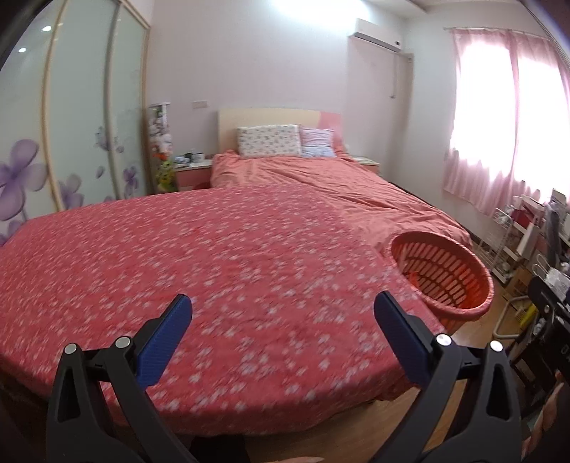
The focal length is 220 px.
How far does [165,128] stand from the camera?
1.91 meters

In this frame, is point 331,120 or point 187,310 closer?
point 187,310

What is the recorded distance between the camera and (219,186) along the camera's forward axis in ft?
5.17

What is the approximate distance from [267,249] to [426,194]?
2.97 meters

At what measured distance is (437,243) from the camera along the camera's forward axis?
0.46 meters

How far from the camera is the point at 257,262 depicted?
0.34 metres

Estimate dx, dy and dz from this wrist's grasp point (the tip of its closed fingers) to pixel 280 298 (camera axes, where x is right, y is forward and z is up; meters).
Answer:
(-0.004, 0.145, -0.051)

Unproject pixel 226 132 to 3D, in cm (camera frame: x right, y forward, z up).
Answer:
(-63.5, 218.1, 109.5)

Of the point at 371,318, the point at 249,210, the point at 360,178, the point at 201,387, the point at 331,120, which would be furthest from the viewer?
the point at 331,120

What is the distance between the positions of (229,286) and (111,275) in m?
0.21

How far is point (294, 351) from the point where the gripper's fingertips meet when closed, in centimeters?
12.1

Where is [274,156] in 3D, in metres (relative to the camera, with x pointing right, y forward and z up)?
(-0.102, 2.213, 0.796)

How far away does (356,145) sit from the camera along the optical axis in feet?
9.05

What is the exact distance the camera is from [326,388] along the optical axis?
169 millimetres

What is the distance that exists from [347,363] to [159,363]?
0.629 feet

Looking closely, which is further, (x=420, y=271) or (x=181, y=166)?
(x=181, y=166)

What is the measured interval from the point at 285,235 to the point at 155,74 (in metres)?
2.61

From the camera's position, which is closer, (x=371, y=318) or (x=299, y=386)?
(x=299, y=386)

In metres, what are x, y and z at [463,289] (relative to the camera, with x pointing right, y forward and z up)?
(0.441, 0.393, -0.140)

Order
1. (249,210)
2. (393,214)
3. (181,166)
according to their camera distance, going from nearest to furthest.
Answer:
1. (249,210)
2. (393,214)
3. (181,166)

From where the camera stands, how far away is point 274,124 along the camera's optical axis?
2.28 meters

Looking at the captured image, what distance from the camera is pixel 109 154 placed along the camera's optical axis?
1.28 m

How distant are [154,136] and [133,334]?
2.36 metres

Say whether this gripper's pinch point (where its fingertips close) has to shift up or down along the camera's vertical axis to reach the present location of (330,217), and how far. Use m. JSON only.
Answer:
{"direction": "up", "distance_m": 0.069}

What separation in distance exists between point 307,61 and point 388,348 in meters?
2.87

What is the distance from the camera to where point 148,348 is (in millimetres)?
62

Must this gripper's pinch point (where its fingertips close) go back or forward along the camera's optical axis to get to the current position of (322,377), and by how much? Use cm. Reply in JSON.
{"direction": "forward", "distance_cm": 5.0}
